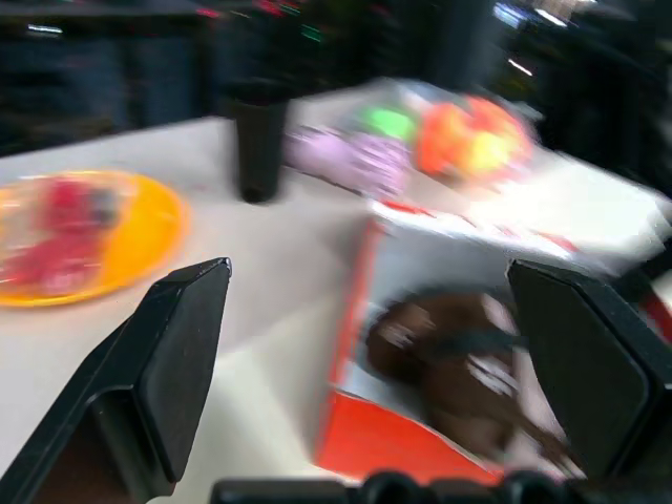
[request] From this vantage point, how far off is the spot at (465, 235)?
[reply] about 30.3cm
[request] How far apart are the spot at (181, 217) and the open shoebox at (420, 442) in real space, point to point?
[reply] about 28.8cm
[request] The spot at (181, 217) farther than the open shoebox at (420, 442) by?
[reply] about 18.0cm
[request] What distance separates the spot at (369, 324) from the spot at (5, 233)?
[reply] about 30.4cm
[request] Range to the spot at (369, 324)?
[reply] about 29.1cm
